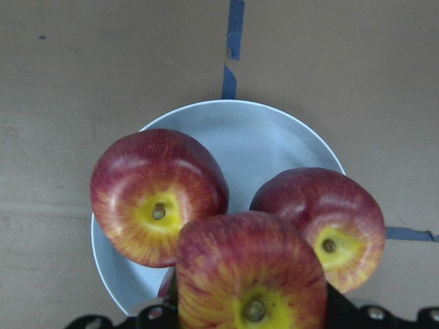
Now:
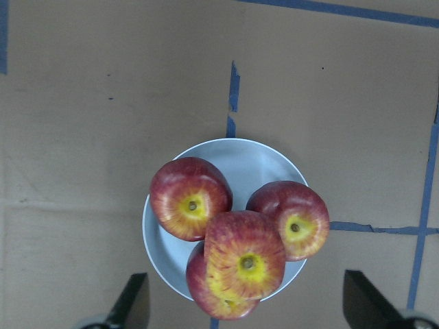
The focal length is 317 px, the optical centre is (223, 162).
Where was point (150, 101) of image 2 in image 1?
[103, 41]
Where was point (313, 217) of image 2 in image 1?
[361, 231]
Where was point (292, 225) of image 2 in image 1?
[325, 241]
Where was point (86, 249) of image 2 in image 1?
[17, 263]
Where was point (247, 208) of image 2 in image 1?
[252, 209]
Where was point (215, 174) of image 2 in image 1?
[198, 157]
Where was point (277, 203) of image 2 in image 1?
[302, 206]
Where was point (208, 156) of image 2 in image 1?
[192, 128]
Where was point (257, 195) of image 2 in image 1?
[268, 190]
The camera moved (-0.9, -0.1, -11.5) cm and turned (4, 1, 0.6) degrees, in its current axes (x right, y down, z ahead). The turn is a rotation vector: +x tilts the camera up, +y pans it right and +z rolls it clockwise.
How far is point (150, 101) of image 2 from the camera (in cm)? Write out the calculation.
Match in image 1: (103, 41)
Lens distortion: small
Without the rotation = (103, 41) rotated by (-4, -1, -0.6) degrees = (98, 66)
Disparity in x = 98 - 150 = -52 px
Pixels from centre = 98 - 223 = -125 px
Depth = (focal length · move right - pixels from centre · move ahead) / disparity = (317 · (-0.9) - (-125) · (-11.5)) / (-52) = (-285.3 - 1437.5) / (-52) = -1722.8 / (-52) = 33.1 cm
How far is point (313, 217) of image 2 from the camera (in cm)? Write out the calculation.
Match in image 1: (361, 231)
Lens distortion: small
Without the rotation = (361, 231) rotated by (-4, -1, -0.6) degrees = (358, 253)
Disparity in x = 358 - 313 = 45 px
Pixels from centre = 358 - 223 = 135 px
Depth = (focal length · move right - pixels from centre · move ahead) / disparity = (317 · (-0.9) - 135 · (-11.5)) / 45 = (-285.3 - (-1552.5)) / 45 = 1267.2 / 45 = 28.2 cm
